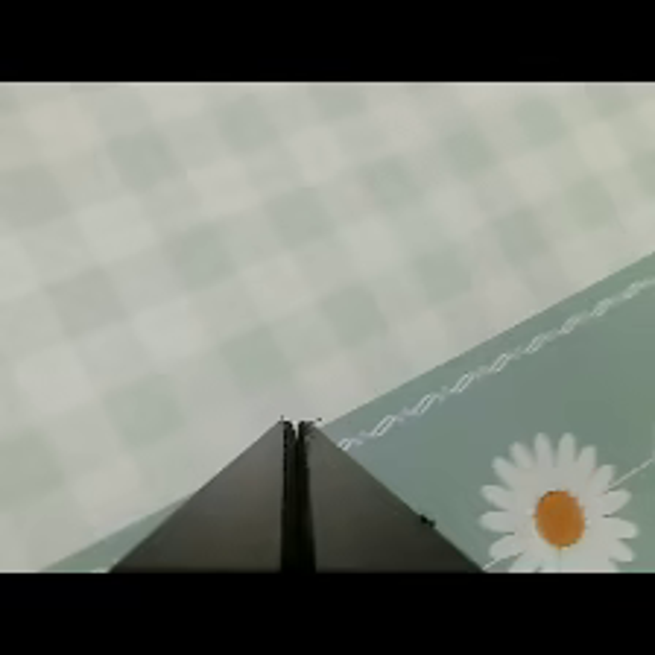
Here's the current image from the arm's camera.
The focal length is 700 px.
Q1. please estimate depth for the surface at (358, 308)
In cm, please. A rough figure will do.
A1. 48 cm

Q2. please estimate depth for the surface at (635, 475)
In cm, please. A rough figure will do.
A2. 52 cm

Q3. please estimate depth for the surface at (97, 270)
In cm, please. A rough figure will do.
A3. 44 cm

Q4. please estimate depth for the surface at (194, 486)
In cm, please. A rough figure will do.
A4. 43 cm

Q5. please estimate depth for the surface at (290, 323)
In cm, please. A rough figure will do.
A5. 47 cm

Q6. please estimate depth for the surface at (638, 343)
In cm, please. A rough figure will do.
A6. 55 cm

